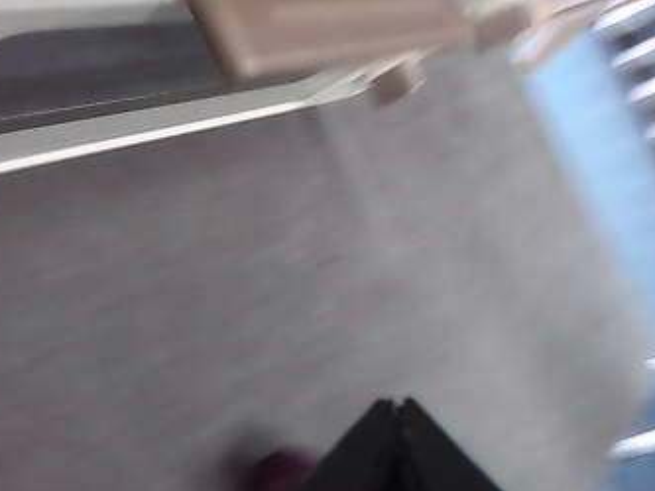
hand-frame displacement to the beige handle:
2.0 cm to the left / 4.1 cm up / 17.3 cm forward
